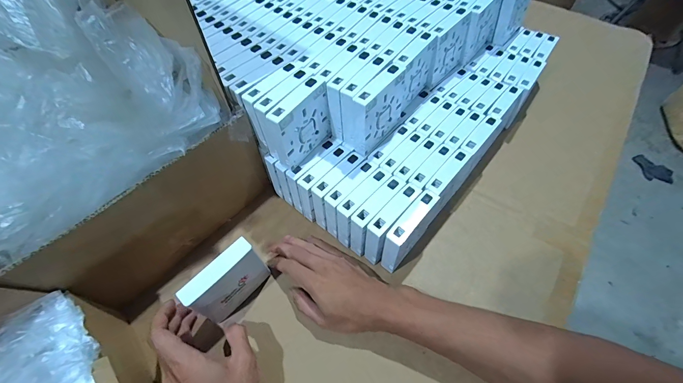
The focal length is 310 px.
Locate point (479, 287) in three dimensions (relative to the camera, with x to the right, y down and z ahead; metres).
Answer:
(0.177, 0.124, 0.395)

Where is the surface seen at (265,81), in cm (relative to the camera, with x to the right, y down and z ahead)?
(-9.1, -13.3, 36.9)

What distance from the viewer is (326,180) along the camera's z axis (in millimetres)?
391

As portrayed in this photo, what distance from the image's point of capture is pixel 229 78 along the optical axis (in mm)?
376

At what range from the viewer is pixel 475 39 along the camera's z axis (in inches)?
19.38

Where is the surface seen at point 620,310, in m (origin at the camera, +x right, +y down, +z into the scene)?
(0.957, 0.410, 1.056)

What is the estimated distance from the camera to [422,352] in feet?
1.148

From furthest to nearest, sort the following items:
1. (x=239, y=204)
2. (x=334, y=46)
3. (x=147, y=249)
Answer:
1. (x=239, y=204)
2. (x=334, y=46)
3. (x=147, y=249)

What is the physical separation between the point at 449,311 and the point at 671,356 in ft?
3.910

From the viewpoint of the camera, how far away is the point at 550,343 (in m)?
0.283

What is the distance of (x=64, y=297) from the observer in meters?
0.300

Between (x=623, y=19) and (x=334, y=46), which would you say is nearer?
(x=334, y=46)

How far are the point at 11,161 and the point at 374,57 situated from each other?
0.377 metres

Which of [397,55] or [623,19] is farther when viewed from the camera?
[623,19]

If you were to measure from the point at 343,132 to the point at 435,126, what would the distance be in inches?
5.34

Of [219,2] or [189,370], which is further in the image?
[219,2]

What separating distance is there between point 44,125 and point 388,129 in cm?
36.8

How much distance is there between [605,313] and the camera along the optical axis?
105.4 centimetres

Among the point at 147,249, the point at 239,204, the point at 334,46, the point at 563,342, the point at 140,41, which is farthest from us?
the point at 239,204

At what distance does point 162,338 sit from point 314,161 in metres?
0.255

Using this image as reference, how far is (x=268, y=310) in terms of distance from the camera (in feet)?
1.255

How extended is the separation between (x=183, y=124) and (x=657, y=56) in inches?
114.03

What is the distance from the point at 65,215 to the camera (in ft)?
0.925
